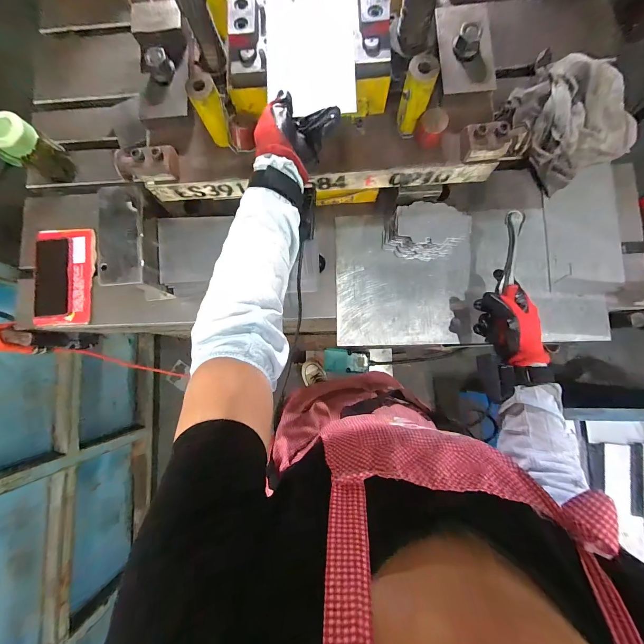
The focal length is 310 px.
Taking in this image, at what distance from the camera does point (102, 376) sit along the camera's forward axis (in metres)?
1.224

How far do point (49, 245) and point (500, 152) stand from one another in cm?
83.8

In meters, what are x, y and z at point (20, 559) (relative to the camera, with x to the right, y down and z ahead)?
(-0.889, 0.702, 0.902)

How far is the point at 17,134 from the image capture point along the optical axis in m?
0.551

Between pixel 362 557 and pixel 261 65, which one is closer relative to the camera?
pixel 362 557

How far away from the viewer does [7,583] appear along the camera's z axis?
33.89 inches

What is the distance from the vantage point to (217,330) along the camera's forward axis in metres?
0.292

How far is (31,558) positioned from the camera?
931mm

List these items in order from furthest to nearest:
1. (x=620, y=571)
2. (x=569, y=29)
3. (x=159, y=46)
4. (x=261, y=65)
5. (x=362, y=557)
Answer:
(x=569, y=29), (x=159, y=46), (x=261, y=65), (x=620, y=571), (x=362, y=557)

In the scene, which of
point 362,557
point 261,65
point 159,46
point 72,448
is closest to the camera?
point 362,557

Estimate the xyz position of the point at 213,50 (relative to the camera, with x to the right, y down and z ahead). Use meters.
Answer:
(-0.163, -0.408, 0.459)

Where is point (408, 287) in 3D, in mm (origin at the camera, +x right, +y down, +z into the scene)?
(169, -66, 596)

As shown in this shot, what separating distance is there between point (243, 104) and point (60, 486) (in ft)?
4.186

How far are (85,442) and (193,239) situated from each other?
3.200 ft

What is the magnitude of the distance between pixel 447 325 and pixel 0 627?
1.410 m

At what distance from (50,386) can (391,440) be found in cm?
123.8

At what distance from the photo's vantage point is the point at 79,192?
0.700m

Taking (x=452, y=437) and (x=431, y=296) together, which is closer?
(x=452, y=437)

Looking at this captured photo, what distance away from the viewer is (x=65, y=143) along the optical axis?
0.633 metres

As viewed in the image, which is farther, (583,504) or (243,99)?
(243,99)

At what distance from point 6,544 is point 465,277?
1395 millimetres

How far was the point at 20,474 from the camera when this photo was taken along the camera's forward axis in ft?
2.796

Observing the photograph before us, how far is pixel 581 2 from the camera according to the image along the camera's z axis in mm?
635
